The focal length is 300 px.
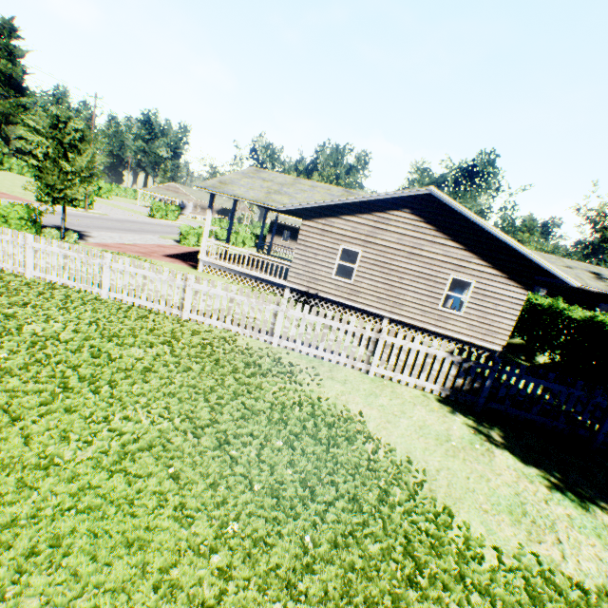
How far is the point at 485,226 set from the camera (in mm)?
12203

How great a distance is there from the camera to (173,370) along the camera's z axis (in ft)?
17.4

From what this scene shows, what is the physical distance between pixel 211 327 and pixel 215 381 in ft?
9.02

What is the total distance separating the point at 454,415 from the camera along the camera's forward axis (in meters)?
6.34

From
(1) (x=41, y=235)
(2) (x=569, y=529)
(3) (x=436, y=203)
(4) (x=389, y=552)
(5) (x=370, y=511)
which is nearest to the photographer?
(4) (x=389, y=552)

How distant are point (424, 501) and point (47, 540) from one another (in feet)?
12.8

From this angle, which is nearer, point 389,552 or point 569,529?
point 389,552

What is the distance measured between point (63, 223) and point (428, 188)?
1887cm

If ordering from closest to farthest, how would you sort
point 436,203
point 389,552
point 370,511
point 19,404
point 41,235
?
point 389,552
point 370,511
point 19,404
point 436,203
point 41,235

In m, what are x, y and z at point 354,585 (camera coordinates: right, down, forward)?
(0.44, 2.43, 2.62)

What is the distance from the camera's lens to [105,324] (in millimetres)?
6742

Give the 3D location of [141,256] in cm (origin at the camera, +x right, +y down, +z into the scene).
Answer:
(-965, -284, 1800)

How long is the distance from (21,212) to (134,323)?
13373 mm

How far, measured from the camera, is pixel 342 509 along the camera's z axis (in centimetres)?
341

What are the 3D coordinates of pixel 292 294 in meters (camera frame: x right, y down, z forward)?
(-0.65, -0.55, 16.77)

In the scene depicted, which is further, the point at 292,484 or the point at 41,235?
the point at 41,235

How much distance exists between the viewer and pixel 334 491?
3639 millimetres

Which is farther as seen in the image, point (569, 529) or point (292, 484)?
point (569, 529)

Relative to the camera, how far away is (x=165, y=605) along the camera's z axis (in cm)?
223

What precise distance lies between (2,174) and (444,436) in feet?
259

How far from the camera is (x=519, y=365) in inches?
570

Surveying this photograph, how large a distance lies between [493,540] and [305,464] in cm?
234

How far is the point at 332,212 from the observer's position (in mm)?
14062
